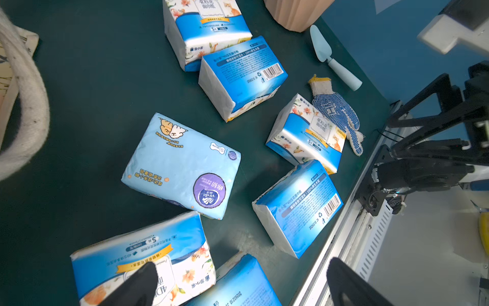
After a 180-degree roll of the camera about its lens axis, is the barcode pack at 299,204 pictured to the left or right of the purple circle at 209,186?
left

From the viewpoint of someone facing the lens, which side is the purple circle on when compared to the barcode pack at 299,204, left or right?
right

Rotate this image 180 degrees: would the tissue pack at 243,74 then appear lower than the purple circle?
yes

